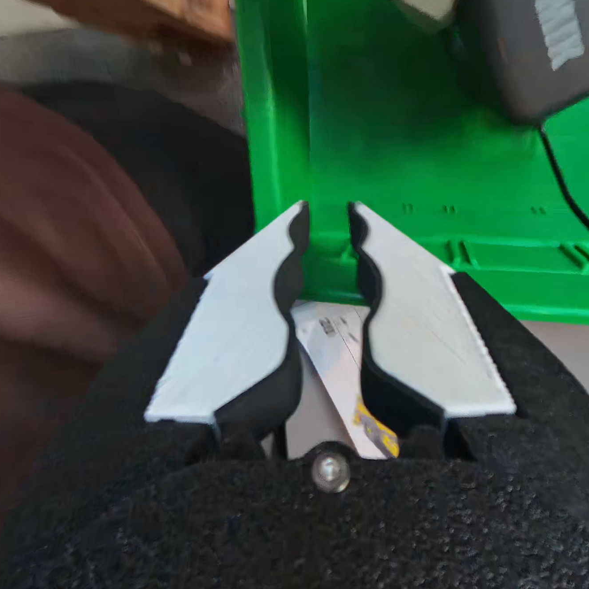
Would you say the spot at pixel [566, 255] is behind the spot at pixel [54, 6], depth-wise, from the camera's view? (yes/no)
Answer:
no
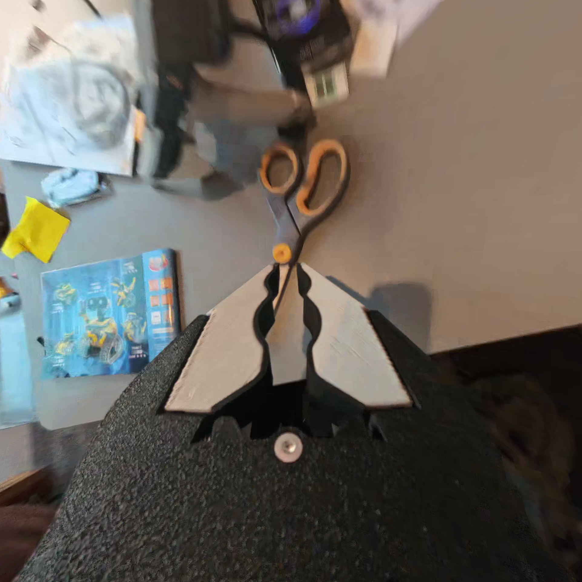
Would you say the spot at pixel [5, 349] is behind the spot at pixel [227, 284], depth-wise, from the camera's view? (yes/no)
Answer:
yes
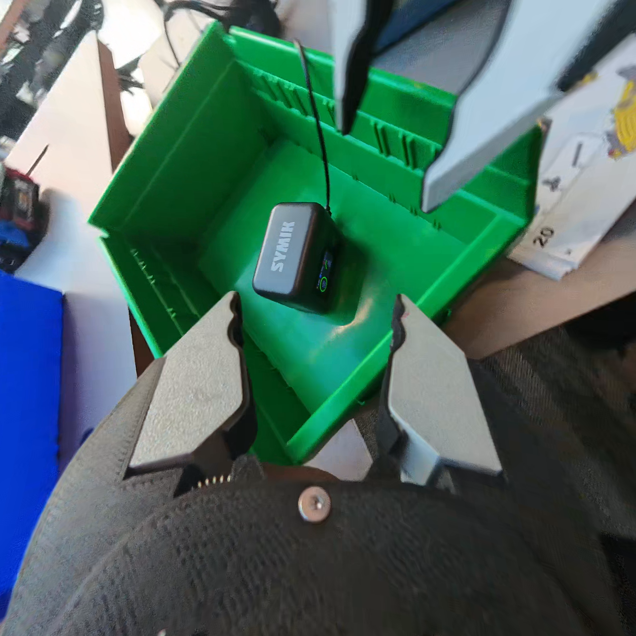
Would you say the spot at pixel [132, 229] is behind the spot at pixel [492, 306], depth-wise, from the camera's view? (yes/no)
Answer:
yes
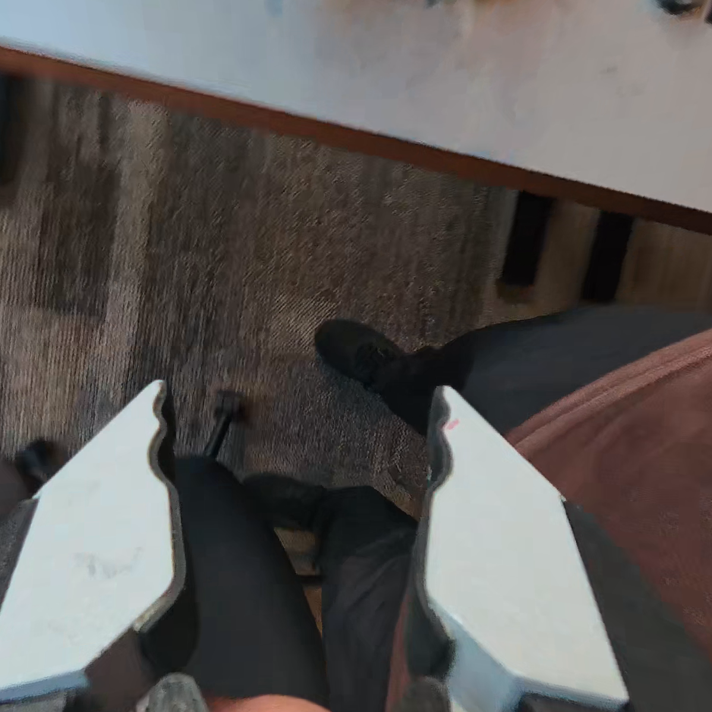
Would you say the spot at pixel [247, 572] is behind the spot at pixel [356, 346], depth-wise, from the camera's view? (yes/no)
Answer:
no
